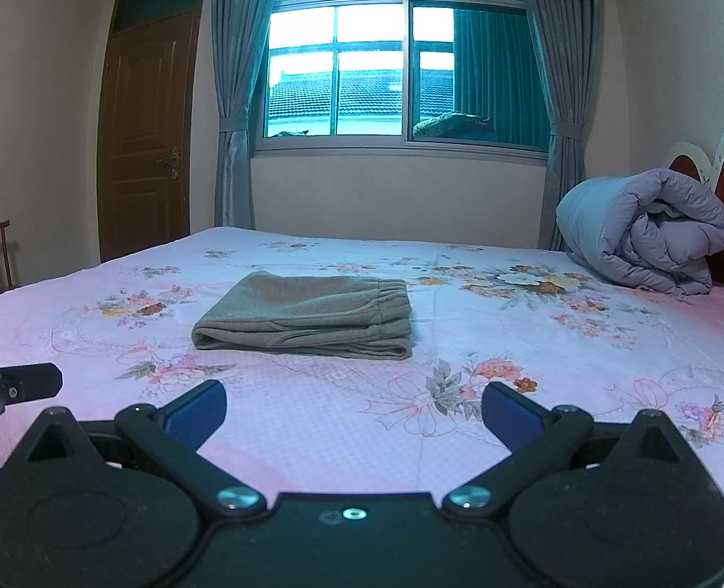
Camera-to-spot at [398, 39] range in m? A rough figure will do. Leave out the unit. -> 1.8
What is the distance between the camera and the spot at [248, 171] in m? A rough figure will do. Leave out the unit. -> 2.0
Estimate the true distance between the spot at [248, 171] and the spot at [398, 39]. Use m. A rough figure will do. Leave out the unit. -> 1.1
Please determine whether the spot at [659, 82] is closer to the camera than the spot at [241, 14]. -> yes
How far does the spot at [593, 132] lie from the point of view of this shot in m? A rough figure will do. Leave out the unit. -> 1.6
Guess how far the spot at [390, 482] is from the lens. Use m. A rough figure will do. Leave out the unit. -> 0.3
